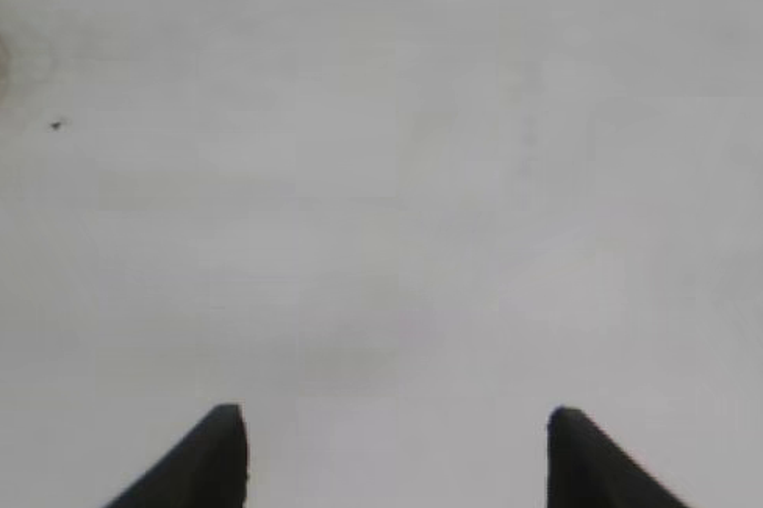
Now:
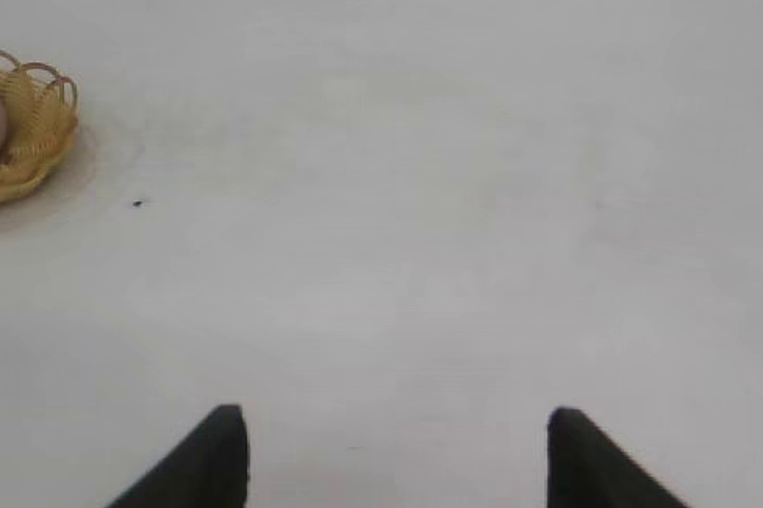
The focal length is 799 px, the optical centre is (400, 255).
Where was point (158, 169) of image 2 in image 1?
[75, 86]
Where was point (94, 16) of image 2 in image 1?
out of view
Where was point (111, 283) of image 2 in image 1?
[33, 214]
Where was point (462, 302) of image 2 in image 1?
[387, 234]
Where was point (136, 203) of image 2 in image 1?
[55, 126]
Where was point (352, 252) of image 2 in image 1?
[279, 181]
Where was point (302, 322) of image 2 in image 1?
[230, 256]
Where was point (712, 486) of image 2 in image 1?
[608, 411]
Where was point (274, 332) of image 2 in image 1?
[202, 265]
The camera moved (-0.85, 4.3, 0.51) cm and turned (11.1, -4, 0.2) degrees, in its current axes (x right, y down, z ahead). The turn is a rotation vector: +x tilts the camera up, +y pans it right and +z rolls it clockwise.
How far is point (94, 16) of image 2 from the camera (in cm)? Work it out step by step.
Same point in image 1: out of view, so can't triangulate
Depth by eye ~ 52.2 cm
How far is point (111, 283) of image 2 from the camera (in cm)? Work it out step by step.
Same point in image 1: (33, 214)
Lens distortion: small
Corrected for the turn = (33, 214) rotated by (-11.1, 4, -0.2) degrees = (96, 370)
Shift in y = 370 - 283 = 87 px
Pixels from centre = 370 - 255 = 115 px
Depth = (focal length * move down - pixels from centre * move ahead) / shift = (799 * 4.3 - 115 * 0.51) / 87 = (3435.7 - 58.65) / 87 = 3377.05 / 87 = 38.8 cm
